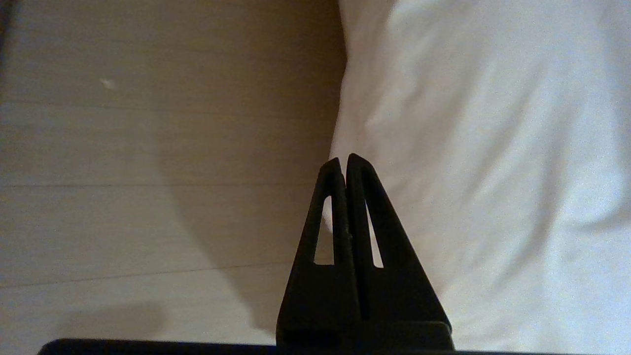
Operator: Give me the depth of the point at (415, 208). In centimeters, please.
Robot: 28 cm
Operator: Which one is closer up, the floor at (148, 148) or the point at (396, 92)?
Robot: the point at (396, 92)
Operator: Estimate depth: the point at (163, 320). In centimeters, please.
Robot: 61 cm
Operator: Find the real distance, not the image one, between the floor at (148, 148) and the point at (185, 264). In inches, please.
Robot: 11 in
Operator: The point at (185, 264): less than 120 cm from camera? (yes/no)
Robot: yes
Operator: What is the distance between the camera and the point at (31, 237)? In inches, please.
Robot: 23 in
